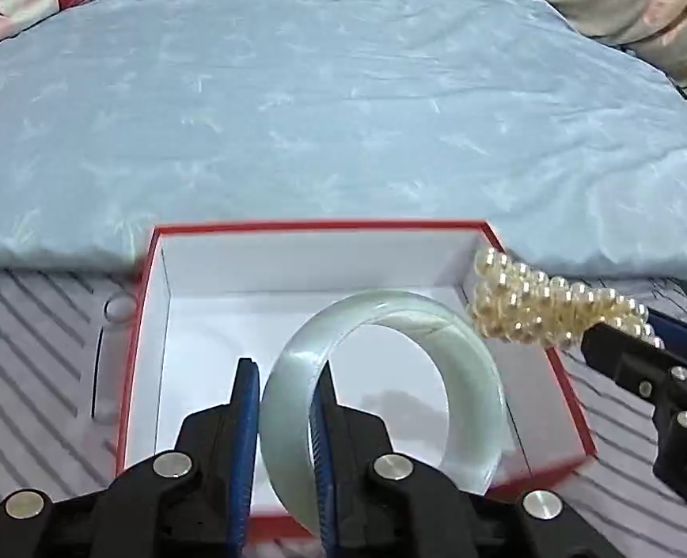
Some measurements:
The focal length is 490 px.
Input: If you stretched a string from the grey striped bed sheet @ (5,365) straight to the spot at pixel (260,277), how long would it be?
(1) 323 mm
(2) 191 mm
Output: 2
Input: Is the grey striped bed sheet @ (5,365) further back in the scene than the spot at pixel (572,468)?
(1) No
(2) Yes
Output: 2
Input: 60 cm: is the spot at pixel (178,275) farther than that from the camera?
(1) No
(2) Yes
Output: 1
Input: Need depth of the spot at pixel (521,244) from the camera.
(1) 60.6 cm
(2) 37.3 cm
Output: 2
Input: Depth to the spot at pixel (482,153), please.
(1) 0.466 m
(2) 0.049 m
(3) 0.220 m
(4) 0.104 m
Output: 1
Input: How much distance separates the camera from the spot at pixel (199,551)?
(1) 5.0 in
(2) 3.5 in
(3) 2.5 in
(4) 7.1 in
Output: 3
